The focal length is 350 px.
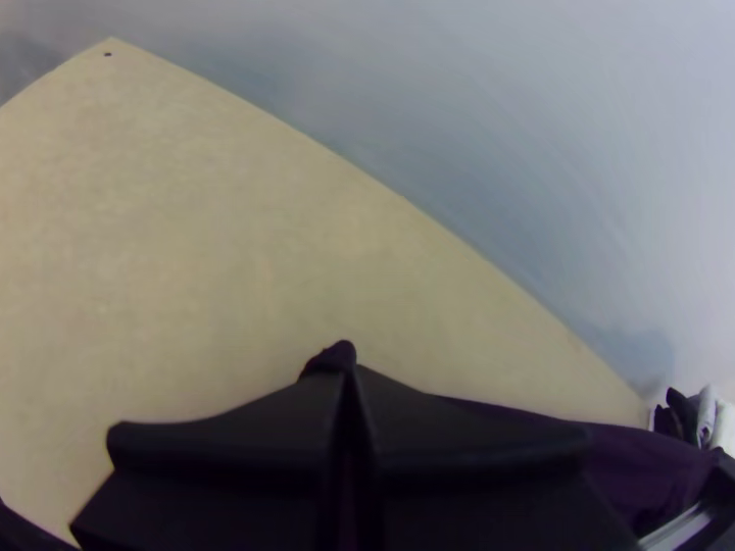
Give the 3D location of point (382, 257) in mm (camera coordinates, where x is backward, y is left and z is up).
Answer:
(-252, -11, 13)

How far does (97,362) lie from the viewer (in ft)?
0.39

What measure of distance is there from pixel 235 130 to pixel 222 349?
0.16 meters

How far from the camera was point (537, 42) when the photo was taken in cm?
26.5

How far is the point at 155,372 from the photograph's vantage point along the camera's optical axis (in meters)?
0.14

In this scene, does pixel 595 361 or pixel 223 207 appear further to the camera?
pixel 595 361

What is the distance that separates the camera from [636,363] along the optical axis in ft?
2.06

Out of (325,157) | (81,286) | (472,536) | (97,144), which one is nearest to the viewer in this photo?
(472,536)

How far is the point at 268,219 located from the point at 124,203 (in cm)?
9.0

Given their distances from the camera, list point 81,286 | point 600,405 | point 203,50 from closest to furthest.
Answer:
point 81,286 → point 203,50 → point 600,405

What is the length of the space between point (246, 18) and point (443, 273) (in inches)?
13.38

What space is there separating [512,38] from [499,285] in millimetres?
252

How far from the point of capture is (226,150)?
216 millimetres

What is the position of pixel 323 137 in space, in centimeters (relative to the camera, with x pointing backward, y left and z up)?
(-40.2, 5.2, 16.8)

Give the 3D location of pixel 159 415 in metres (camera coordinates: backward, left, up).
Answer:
(-0.127, 0.091, -0.062)

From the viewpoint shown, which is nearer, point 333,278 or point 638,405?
point 333,278

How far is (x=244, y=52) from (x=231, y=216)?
0.862 ft

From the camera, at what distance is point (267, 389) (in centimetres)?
16.3

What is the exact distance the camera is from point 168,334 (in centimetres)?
14.7

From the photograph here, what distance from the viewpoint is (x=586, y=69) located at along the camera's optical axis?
269 mm

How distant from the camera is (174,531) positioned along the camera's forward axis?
0.094 feet

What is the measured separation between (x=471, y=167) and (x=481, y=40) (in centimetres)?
15.8

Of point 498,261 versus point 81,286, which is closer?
point 81,286
